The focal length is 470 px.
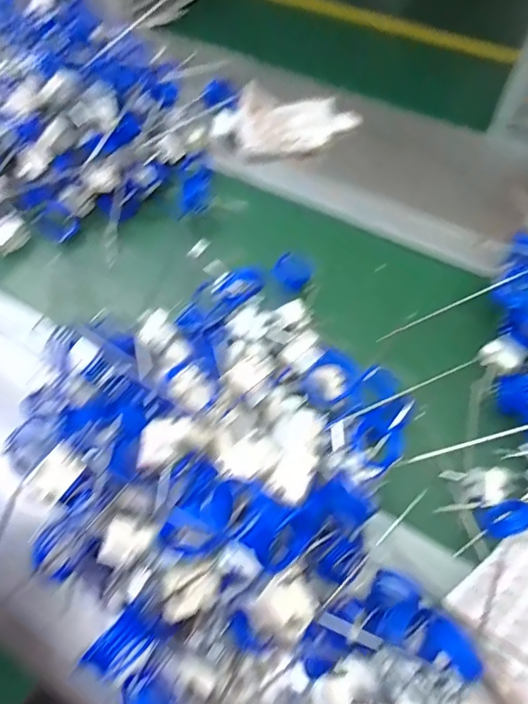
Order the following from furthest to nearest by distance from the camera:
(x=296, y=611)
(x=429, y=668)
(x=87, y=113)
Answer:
(x=87, y=113) > (x=429, y=668) > (x=296, y=611)

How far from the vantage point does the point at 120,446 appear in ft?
1.25

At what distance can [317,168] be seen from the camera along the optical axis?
77.1cm

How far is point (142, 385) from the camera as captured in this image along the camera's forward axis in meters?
0.40

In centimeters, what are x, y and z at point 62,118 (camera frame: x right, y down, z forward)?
(-26.2, -30.3, 61.3)

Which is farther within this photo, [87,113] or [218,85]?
[218,85]

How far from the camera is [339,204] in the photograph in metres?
0.80

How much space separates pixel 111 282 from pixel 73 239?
0.10m

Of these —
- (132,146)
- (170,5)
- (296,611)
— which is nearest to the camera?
(296,611)

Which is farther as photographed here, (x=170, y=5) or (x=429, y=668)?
(x=170, y=5)

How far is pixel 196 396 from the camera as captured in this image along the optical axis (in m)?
0.37

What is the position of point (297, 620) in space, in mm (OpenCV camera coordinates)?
(22, 175, 308)

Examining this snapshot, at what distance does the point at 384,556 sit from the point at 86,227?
574mm

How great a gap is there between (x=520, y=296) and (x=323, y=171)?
398mm

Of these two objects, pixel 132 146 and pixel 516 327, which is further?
pixel 132 146

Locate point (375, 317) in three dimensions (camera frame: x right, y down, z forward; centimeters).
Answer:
(15.1, -4.7, 64.1)

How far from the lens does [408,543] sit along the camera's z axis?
44.6cm

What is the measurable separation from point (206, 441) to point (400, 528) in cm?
22.9

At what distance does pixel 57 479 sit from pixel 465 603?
1.147ft

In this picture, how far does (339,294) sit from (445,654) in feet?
1.38

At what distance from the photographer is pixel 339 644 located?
36.6 centimetres

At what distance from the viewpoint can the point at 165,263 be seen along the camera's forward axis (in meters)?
0.78

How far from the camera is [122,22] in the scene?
2.16 metres
